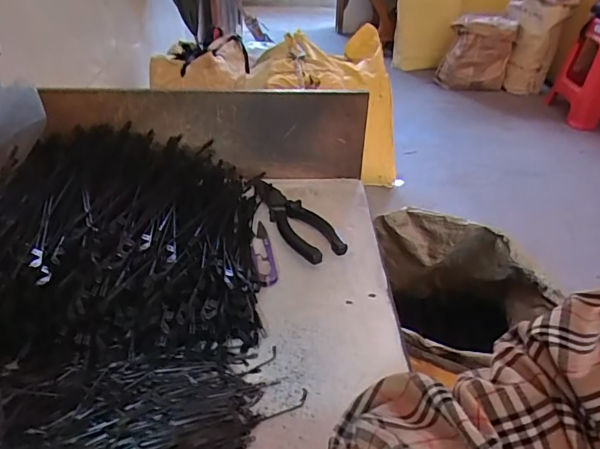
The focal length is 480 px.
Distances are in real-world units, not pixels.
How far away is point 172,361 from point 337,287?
0.164 meters

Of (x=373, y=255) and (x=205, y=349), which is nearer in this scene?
(x=205, y=349)

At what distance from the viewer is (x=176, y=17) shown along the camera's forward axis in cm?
226.4

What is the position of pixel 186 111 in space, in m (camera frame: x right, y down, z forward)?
(-0.135, -0.135, 0.570)

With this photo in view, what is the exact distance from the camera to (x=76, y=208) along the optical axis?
17.07 inches

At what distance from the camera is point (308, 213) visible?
531 mm

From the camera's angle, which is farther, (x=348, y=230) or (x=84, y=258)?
(x=348, y=230)

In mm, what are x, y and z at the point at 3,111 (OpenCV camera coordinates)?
(-296, -113, 479)

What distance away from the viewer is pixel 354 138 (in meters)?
0.599

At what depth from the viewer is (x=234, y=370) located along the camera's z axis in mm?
369

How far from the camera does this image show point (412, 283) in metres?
0.905

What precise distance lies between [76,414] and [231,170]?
1.150ft

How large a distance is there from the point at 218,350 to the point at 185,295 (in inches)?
2.04

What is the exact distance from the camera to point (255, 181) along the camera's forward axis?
58.7 centimetres

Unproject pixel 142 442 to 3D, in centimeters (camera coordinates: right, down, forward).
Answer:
(-10.4, 14.4, 31.7)

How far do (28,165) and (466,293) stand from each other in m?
0.732

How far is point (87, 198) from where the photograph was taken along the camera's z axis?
1.469 feet

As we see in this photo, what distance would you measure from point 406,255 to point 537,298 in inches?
8.83

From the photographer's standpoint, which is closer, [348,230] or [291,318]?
[291,318]

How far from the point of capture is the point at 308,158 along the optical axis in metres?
0.615

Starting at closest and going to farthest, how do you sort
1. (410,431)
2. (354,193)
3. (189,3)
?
(410,431), (354,193), (189,3)

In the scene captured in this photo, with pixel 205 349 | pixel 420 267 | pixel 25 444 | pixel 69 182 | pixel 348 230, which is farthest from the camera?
pixel 420 267

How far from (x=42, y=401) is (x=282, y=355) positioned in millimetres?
173
